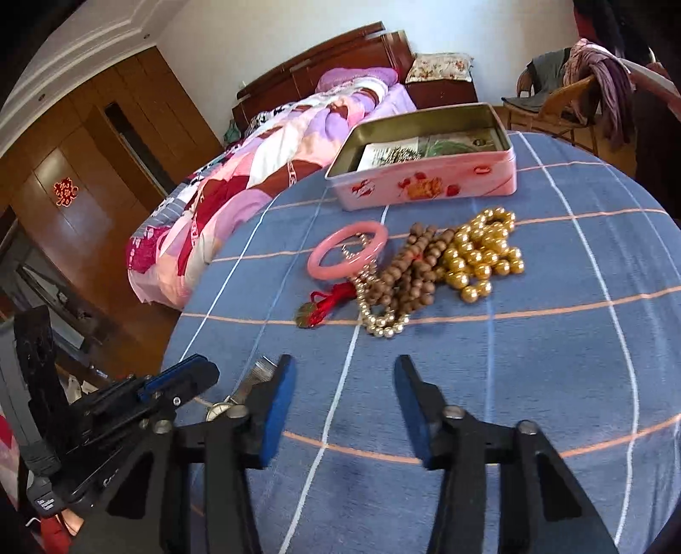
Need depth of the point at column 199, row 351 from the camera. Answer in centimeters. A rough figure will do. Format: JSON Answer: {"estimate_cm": 24}
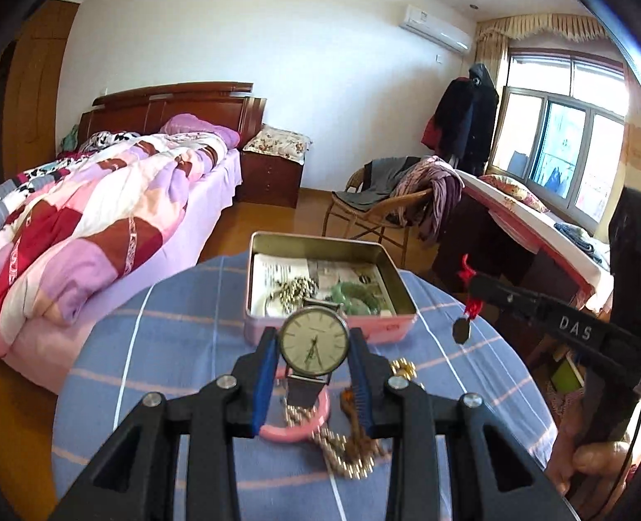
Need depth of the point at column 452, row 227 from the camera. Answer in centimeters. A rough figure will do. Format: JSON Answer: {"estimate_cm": 155}
